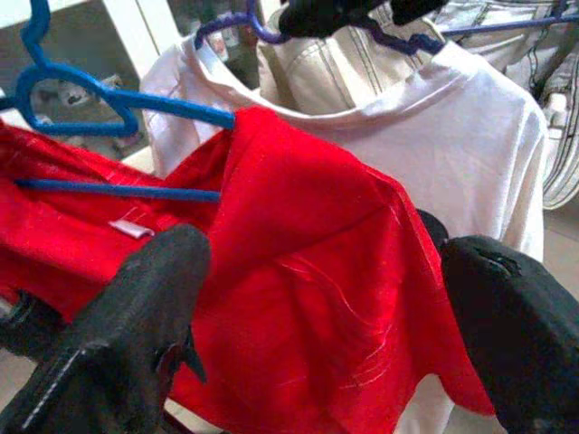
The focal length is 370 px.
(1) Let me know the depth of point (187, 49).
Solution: Somewhere near 30.2 cm.
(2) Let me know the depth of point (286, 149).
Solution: Somewhere near 17.4 cm.
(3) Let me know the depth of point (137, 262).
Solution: Somewhere near 7.5 cm.
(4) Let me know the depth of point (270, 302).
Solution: Somewhere near 25.0 cm.
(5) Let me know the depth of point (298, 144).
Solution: Somewhere near 17.7 cm.
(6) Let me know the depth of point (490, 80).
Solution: Somewhere near 24.7 cm.
